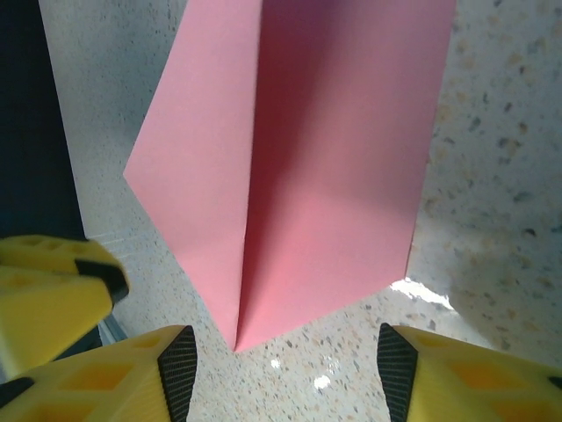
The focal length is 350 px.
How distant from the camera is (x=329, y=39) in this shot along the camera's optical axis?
0.107 metres

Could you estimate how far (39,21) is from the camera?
51.5 centimetres

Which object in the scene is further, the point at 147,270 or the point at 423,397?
the point at 147,270

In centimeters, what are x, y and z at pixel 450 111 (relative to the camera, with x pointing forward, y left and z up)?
(8.8, -4.3, 2.7)

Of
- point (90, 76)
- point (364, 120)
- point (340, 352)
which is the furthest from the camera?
point (90, 76)

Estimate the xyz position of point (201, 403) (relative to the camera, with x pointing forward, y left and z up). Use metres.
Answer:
(0.289, 0.068, -0.159)

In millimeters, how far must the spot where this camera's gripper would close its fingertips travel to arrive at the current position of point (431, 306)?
45

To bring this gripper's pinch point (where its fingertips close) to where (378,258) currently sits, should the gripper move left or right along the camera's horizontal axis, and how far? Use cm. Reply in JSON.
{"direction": "right", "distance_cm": 3.1}

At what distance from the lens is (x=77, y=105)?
44.0 centimetres

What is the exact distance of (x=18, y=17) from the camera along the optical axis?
502mm

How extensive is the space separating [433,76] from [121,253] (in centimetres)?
40.6

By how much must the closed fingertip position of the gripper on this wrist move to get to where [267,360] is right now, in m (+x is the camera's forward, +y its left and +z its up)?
(0.094, 0.010, -0.045)

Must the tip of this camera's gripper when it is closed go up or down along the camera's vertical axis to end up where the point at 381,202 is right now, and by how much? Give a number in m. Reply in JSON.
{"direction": "up", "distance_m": 0.038}

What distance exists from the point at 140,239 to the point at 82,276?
0.204 m

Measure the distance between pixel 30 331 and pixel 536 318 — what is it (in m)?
0.155

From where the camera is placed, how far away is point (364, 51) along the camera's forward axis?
10.1cm

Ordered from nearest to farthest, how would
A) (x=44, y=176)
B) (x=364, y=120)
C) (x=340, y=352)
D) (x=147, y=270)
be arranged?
1. (x=364, y=120)
2. (x=340, y=352)
3. (x=147, y=270)
4. (x=44, y=176)

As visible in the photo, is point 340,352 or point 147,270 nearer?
point 340,352

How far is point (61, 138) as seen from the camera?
0.566 metres

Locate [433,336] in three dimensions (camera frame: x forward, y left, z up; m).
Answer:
(0.080, -0.035, -0.028)

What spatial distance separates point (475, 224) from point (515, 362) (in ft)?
0.112

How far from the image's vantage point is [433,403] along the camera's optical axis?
0.201ft

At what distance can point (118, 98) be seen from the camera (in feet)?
0.978

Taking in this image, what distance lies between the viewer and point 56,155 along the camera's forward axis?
0.571 m

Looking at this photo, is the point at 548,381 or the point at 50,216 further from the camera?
the point at 50,216

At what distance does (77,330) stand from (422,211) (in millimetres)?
131

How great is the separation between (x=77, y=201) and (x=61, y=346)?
0.556m
